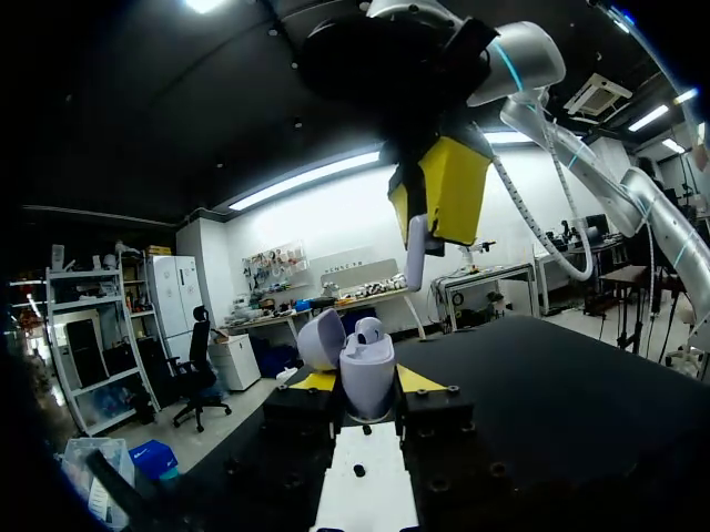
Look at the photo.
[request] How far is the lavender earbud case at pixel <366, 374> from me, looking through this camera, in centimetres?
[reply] ~8.2 cm.
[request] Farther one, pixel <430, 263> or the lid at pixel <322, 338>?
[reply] Pixel <430, 263>.
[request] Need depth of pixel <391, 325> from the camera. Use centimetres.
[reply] ~305.1 cm.
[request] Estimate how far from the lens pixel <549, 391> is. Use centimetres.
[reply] ~23.1 cm.
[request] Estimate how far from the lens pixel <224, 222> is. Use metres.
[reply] ~3.533 m.
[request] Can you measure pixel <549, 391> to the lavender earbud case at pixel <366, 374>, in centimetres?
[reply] ~32.0 cm.
